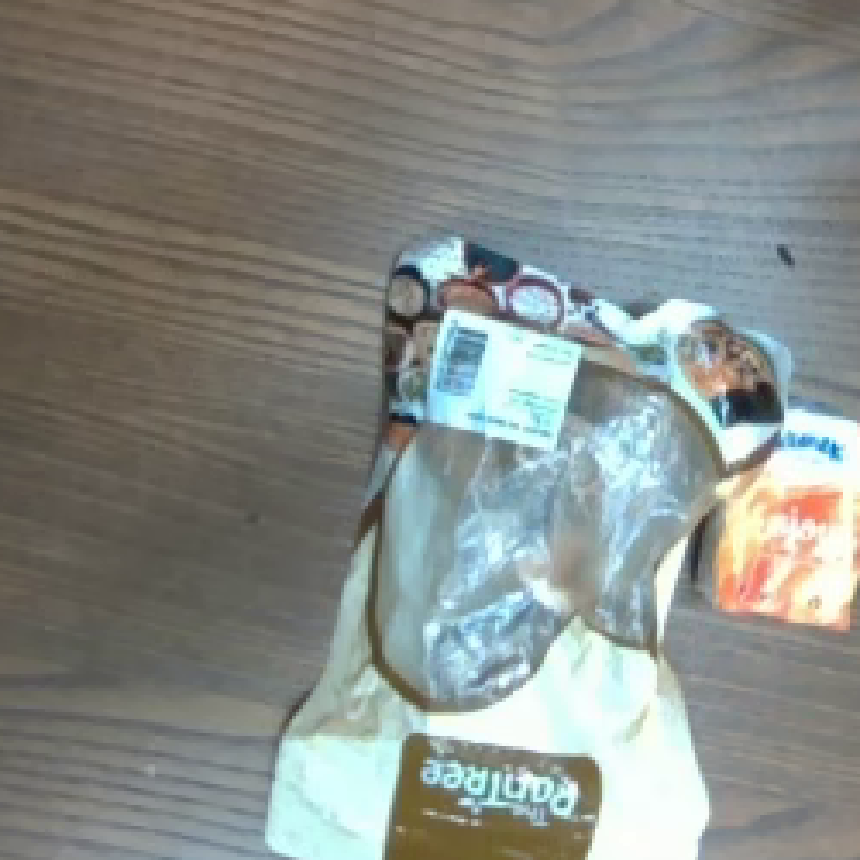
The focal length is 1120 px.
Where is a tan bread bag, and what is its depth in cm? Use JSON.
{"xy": [490, 772], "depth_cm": 37.4}
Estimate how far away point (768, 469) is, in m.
0.389
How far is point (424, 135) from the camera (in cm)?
40.6
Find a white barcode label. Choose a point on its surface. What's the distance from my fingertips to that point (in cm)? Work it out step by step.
Where the fingertips would meet: pixel (480, 747), depth ≈ 9.5 cm
White barcode label: pixel (503, 366), depth ≈ 37.9 cm
Ahead = object depth - fingertip depth = 37.9 - 9.5 = 28.4 cm
Right of the fingertips ≈ 0.5 cm
Down from the fingertips ≈ -2.9 cm
Distance = √(ahead² + right² + down²) = √(28.4² + 0.5² + (-2.9)²) = 28.6 cm
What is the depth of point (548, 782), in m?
0.375
